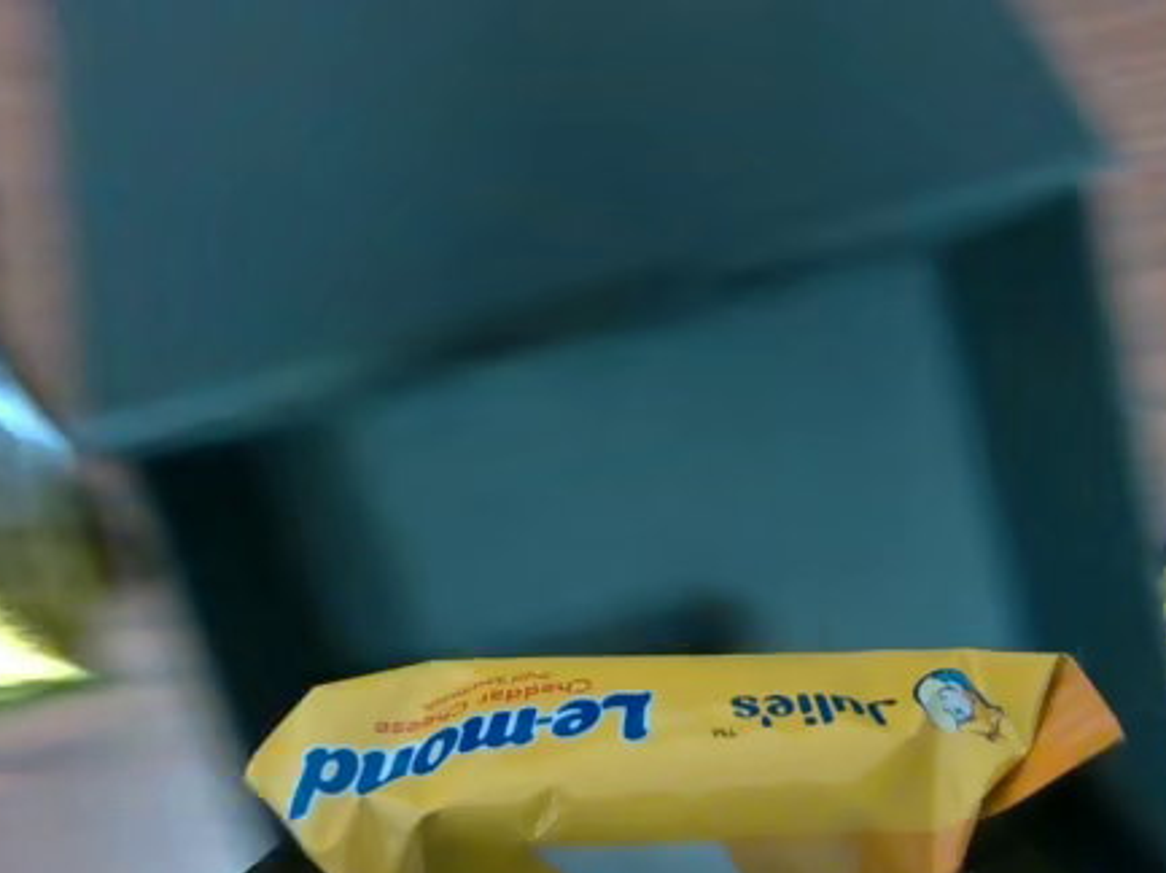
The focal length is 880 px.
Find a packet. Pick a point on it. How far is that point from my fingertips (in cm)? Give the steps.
Where the fingertips would meet: at (643, 796), depth ~ 9.5 cm
Packet: at (626, 812), depth ~ 6.6 cm
Forward = object depth - fingertip depth = 6.6 - 9.5 = -2.9 cm
Right of the fingertips ~ -0.1 cm
Down from the fingertips ~ -0.9 cm
Total distance = sqrt(forward**2 + right**2 + down**2) = sqrt((-2.9)**2 + (-0.1)**2 + (-0.9)**2) = 3.0 cm
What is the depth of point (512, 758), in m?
0.068
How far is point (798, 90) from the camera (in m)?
0.175
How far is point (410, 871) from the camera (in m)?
0.066
